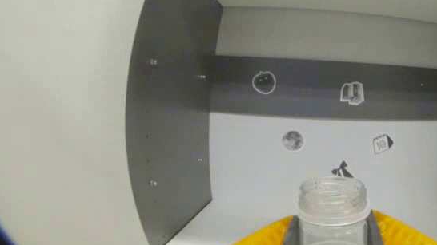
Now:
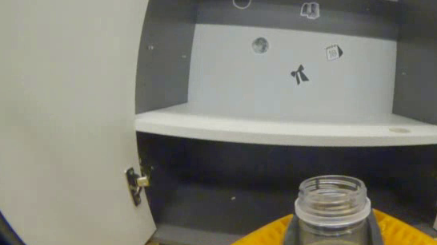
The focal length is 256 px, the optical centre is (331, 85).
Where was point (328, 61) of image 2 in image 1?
[376, 154]
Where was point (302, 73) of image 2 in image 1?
[345, 170]
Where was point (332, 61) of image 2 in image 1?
[380, 153]
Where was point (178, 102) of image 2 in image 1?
[200, 207]
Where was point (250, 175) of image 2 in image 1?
out of view
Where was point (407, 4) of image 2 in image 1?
out of view
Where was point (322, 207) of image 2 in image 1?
moved
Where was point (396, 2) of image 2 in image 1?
out of view
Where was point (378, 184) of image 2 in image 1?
out of view
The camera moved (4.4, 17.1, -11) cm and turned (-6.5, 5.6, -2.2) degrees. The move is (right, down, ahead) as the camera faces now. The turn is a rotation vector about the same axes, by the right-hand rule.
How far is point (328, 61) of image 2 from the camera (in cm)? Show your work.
Same point in image 1: (376, 154)
Lens distortion: too large to triangulate
Depth by eye ~ 62.8 cm
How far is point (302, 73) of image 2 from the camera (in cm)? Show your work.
Same point in image 1: (345, 170)
Lens distortion: too large to triangulate
Depth by eye ~ 61.6 cm
